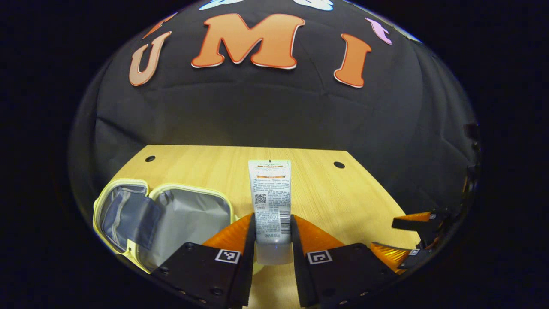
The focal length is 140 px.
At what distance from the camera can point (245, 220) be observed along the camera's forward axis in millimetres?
125

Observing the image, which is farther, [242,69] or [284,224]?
[242,69]

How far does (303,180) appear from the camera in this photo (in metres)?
0.466

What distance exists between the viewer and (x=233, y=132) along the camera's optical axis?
1.826 feet

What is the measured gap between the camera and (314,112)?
20.96 inches

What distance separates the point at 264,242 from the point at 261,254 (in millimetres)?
18

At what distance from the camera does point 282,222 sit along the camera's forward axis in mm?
130

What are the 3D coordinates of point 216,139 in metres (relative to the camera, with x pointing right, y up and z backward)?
(-0.254, 0.086, -0.566)

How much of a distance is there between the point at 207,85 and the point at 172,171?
39.4 centimetres

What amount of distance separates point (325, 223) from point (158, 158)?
0.707 metres

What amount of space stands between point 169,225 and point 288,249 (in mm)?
305

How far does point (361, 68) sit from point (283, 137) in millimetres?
498

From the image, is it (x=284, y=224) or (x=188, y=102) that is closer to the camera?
(x=284, y=224)

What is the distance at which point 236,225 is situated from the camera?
113 mm

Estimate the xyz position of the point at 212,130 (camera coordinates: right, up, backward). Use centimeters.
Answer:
(-26.6, 12.7, -53.7)

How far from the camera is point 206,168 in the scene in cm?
47.0

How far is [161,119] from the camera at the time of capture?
0.454 meters

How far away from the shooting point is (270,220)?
0.429 feet

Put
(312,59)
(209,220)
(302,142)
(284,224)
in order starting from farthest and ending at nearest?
(302,142) > (312,59) > (209,220) > (284,224)

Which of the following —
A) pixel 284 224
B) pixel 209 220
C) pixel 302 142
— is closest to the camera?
pixel 284 224

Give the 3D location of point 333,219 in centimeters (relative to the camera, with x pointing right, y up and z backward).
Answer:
(16.6, -20.1, -32.5)

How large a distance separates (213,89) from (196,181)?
0.389 metres

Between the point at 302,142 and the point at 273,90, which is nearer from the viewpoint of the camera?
the point at 273,90
